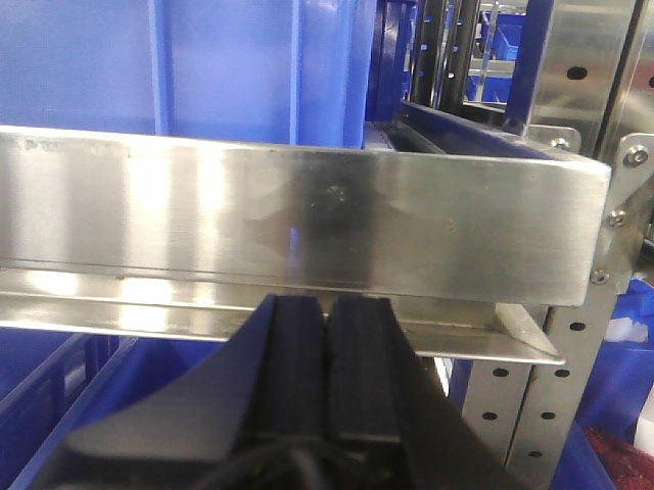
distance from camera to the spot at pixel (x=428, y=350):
25.2 centimetres
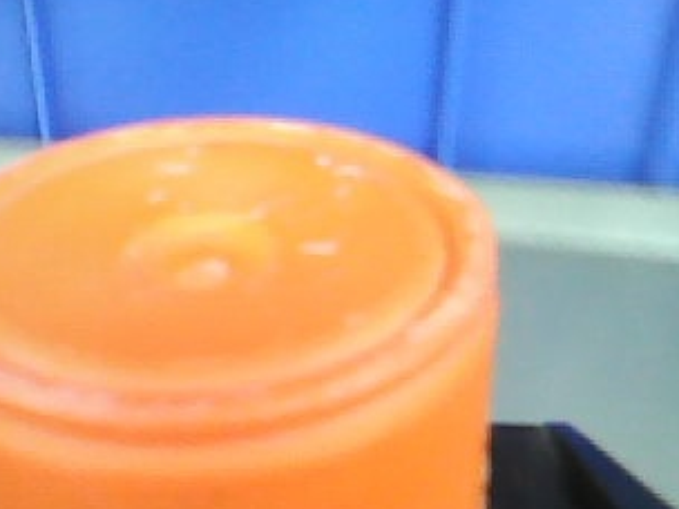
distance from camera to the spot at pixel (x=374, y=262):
8.1 centimetres
